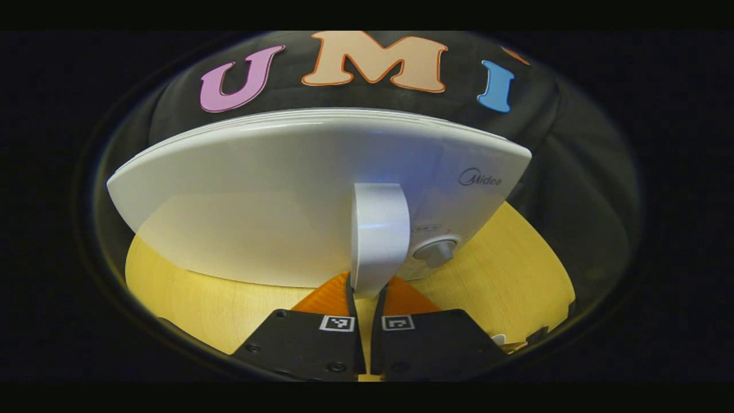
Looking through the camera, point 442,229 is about 120 millimeters away.
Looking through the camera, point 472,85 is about 301 millimeters away.
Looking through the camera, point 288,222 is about 99 millimeters away.
